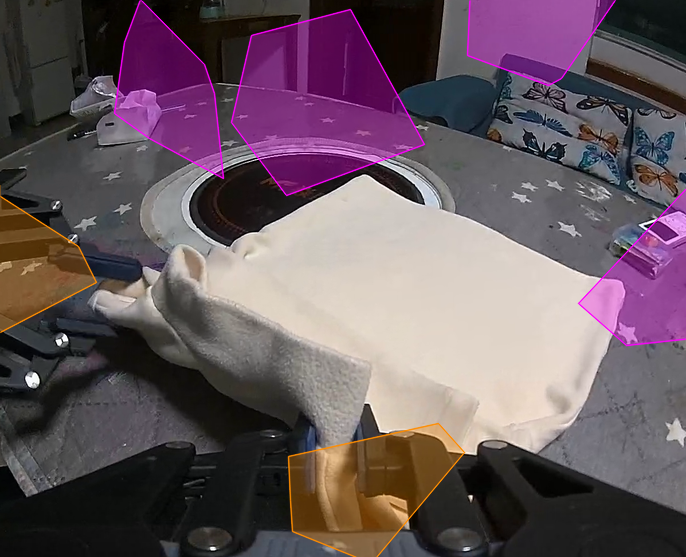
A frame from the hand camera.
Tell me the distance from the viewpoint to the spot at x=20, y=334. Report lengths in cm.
about 16.8 cm
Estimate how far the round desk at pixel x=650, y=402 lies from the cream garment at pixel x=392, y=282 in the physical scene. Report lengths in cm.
about 20.9 cm
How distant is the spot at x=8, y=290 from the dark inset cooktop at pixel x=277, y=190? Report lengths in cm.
about 28.8 cm
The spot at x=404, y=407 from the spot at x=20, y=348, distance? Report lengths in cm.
about 19.0 cm
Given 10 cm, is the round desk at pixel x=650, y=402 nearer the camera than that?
no
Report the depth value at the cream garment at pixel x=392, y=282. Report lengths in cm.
about 30.9 cm
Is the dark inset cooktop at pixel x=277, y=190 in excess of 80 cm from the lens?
no
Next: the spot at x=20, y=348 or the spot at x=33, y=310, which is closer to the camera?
the spot at x=20, y=348
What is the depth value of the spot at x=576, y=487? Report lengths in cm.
about 6.6 cm
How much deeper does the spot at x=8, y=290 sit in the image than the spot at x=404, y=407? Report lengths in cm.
about 11.6 cm
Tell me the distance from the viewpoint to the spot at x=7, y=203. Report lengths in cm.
about 20.0 cm
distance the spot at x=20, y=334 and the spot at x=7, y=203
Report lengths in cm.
about 9.4 cm
